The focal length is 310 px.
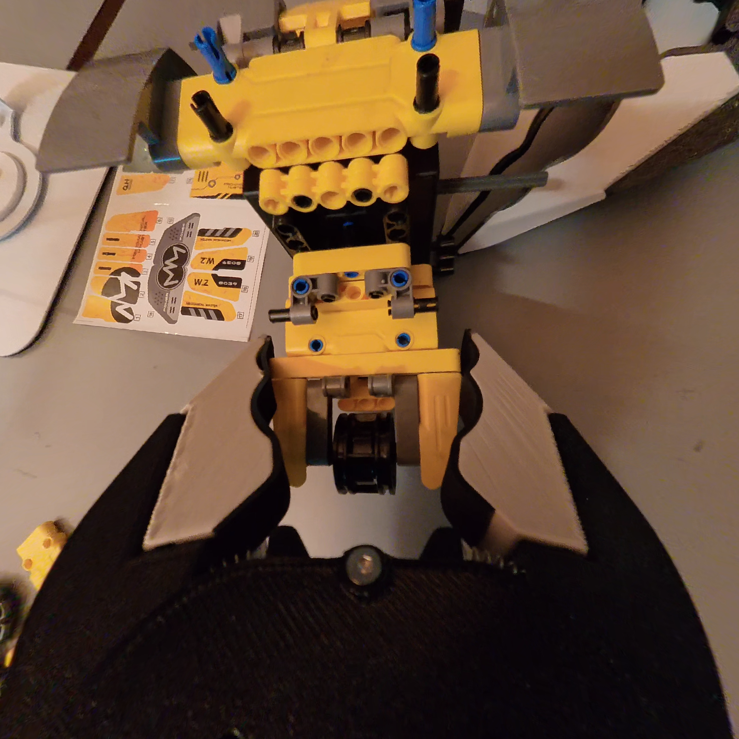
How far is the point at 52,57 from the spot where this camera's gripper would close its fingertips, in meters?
0.372

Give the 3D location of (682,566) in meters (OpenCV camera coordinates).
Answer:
(0.151, 0.095, 0.150)

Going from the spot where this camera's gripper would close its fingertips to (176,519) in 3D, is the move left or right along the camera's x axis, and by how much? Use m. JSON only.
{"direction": "left", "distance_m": 0.039}

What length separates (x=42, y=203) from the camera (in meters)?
0.230

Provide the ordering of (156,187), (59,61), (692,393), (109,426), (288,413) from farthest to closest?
(59,61) → (156,187) → (109,426) → (692,393) → (288,413)

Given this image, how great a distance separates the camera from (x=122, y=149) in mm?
71

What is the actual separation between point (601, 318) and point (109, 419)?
0.304 meters

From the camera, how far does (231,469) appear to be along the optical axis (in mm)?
73

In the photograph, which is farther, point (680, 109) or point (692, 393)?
point (692, 393)

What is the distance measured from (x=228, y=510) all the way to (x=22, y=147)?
0.348 m

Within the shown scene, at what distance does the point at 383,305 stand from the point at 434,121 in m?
0.053

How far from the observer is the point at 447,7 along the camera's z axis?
0.262 feet

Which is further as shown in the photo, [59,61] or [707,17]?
[59,61]

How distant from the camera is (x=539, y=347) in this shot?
0.174 m

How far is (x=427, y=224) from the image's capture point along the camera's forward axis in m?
0.104

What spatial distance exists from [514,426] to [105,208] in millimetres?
303

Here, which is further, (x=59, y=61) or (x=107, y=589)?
(x=59, y=61)

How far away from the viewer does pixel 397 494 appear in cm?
17.2

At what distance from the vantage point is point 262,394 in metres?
0.097

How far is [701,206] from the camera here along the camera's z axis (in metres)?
0.174

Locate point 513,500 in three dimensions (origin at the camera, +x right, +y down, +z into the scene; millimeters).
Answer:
(31, 28, 67)

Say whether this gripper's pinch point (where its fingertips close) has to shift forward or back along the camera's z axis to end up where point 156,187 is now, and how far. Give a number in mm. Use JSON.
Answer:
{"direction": "forward", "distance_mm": 71}

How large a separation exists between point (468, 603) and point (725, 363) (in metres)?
0.207

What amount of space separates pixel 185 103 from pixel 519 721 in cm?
13.4

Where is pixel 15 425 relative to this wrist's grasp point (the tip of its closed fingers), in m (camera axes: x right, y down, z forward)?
(-0.237, 0.052, 0.055)

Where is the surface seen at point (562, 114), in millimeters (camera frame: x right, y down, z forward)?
(110, -145, 176)

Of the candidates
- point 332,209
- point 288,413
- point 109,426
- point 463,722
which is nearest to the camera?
point 463,722
